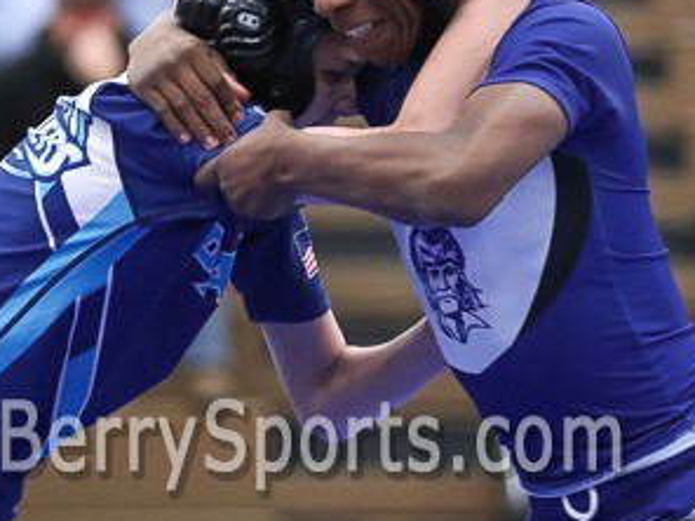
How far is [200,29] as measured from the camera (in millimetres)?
8032

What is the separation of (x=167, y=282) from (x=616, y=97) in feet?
2.37

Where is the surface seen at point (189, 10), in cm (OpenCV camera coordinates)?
(-23, -37, 807)

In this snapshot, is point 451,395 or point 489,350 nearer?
point 489,350

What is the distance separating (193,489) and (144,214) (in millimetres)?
7846

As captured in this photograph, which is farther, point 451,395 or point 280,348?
point 451,395

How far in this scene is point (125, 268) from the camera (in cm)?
796

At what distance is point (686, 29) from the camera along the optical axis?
19.3 metres

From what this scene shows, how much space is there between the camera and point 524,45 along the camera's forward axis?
25.5 feet

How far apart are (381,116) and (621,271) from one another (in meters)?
0.54

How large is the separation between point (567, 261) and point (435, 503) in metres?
8.13

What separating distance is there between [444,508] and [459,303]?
26.1 ft

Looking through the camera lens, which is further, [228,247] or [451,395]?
[451,395]

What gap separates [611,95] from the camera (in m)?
7.87

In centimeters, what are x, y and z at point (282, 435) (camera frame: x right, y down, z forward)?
(-19, 50, 1573)

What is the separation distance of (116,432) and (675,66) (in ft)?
12.7

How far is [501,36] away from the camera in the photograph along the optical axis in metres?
7.85

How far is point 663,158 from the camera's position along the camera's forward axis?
18438mm

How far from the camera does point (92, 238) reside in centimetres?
793

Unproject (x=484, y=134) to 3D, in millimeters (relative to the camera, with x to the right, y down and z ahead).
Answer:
(189, -173, 7531)

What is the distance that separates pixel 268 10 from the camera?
802 centimetres
